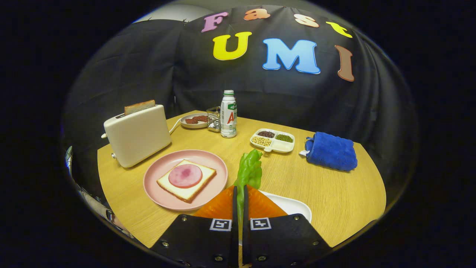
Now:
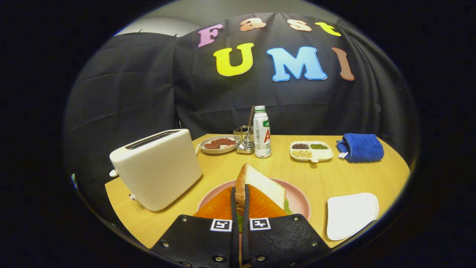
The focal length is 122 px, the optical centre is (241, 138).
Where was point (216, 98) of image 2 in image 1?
[208, 79]
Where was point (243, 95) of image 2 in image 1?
[232, 79]
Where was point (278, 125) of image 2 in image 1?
[259, 111]
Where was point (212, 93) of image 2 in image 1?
[205, 74]
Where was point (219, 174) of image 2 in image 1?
[184, 146]
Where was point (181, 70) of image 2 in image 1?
[183, 51]
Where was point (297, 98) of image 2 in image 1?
[283, 88]
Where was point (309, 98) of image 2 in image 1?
[296, 90]
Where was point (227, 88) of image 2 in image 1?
[219, 71]
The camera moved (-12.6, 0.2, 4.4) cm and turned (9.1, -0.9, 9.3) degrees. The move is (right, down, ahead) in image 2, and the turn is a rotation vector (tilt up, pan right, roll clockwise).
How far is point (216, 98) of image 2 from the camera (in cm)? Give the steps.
In image 1: (208, 79)
Lens distortion: too large to triangulate
Depth ≈ 82.8 cm
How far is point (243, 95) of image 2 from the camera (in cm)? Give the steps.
In image 1: (232, 79)
Lens distortion: too large to triangulate
Depth ≈ 75.6 cm
